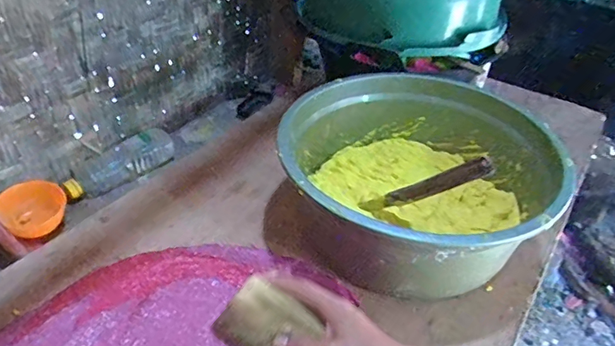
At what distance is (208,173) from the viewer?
927 millimetres

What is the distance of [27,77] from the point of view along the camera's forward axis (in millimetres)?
811

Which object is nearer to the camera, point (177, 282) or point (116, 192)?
point (177, 282)

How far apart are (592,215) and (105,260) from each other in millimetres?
2024

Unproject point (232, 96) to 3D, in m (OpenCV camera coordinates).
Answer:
(-0.200, -0.201, 1.284)

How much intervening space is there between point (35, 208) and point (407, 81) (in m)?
0.712

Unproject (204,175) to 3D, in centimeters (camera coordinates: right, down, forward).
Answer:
(-19.6, 0.5, 92.0)

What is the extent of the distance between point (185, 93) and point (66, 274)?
1.772 feet

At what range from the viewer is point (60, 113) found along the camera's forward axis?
886 millimetres

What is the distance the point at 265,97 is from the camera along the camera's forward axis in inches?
49.61

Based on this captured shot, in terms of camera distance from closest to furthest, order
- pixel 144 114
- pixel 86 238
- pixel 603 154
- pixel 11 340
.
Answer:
pixel 11 340, pixel 86 238, pixel 144 114, pixel 603 154

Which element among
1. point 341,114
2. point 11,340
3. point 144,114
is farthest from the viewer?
point 144,114

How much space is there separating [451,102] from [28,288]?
75.1 centimetres

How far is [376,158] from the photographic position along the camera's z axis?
88.2 cm

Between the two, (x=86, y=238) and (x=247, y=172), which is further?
(x=247, y=172)

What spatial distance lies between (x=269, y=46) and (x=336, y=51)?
336 millimetres

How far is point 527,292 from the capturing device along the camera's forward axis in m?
0.739

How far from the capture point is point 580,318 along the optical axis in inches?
73.34

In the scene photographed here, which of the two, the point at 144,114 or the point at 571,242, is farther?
the point at 571,242

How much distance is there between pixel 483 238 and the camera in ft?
1.885

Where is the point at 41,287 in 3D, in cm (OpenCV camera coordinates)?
(-37.7, 16.3, 68.9)

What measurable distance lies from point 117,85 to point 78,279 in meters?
0.430

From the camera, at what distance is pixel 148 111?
1.059 meters
